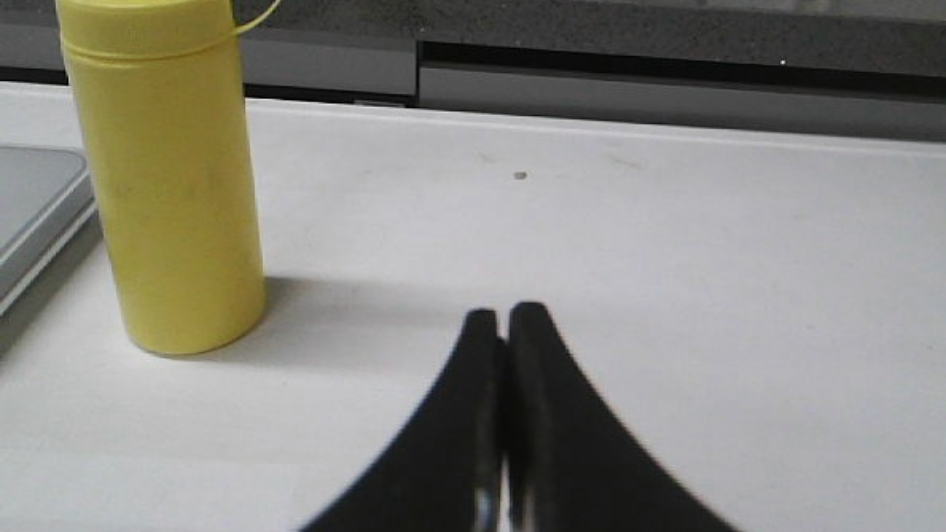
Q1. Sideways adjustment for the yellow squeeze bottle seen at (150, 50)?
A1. left by 0.133 m

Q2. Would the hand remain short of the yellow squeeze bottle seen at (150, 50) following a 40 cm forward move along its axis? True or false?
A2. false

